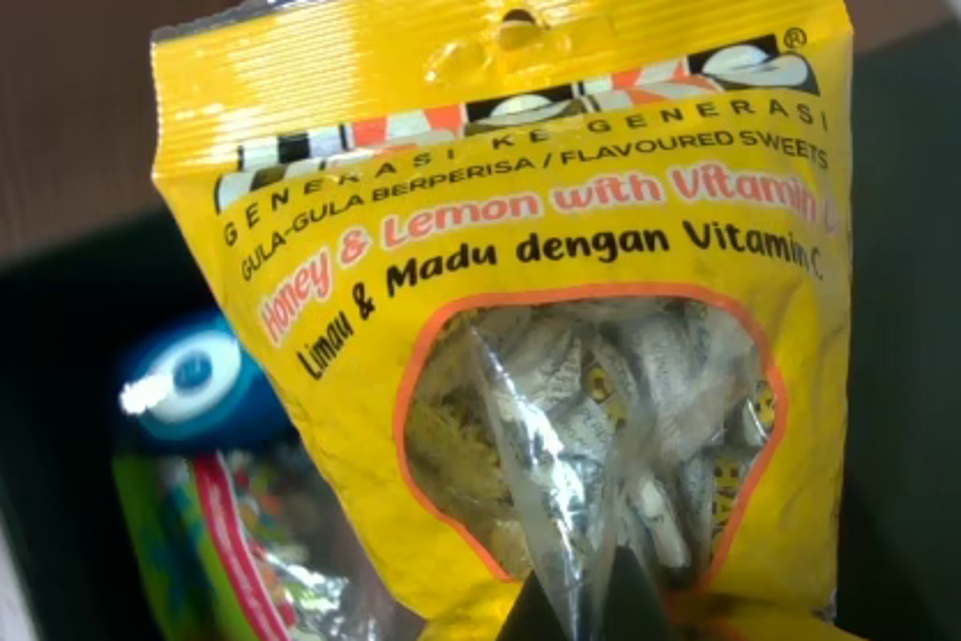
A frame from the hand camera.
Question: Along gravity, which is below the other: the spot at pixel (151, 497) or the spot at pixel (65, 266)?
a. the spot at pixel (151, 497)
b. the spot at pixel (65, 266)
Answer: a.

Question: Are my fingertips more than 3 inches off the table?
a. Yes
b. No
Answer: a.

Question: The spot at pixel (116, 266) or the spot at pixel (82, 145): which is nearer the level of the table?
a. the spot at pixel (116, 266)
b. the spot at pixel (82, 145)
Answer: b.

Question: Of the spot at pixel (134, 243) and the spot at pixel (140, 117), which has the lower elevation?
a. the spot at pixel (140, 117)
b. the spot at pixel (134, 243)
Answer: a.

